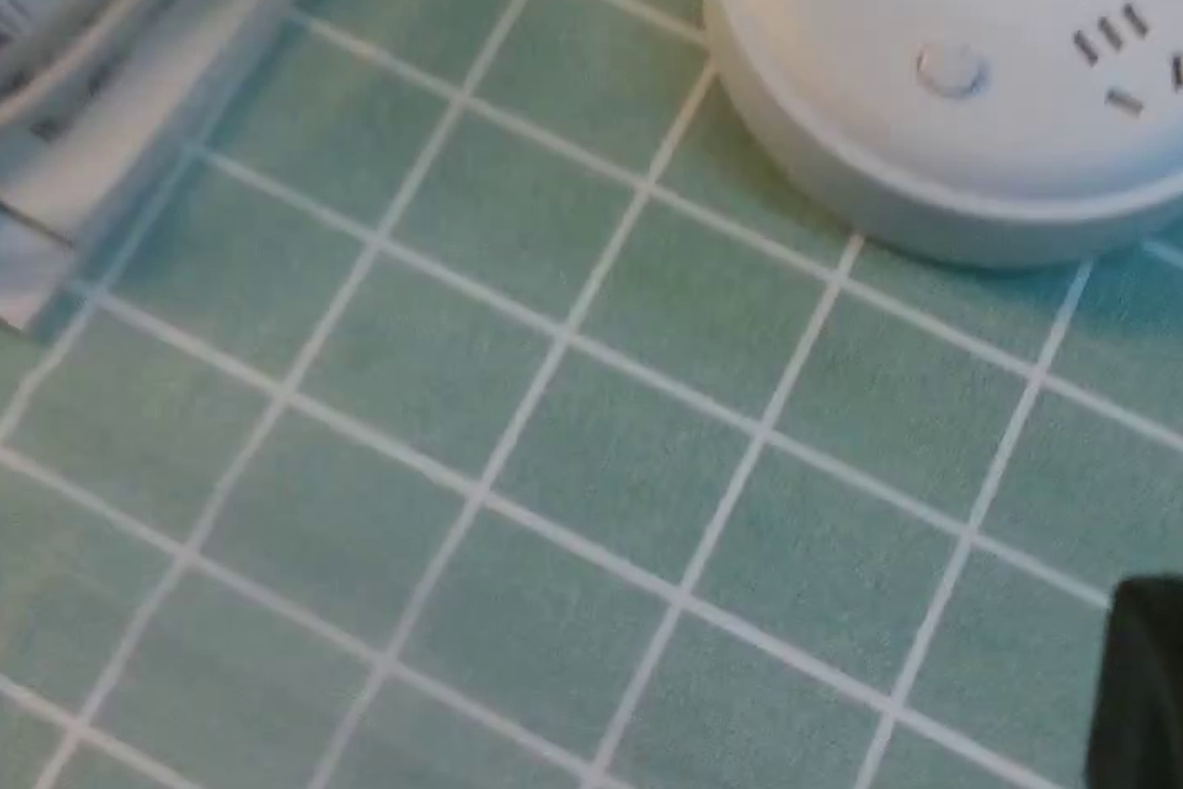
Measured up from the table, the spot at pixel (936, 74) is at 1.3 inches.
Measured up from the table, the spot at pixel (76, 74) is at 0.9 inches.
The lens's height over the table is 12.5 inches.
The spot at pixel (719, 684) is 0.0 inches above the table.
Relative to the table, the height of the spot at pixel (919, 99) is 1.2 inches.
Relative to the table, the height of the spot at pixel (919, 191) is 1.0 inches.
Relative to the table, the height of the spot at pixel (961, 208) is 1.0 inches.
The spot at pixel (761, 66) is 1.0 inches above the table.
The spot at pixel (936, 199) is 1.0 inches above the table.
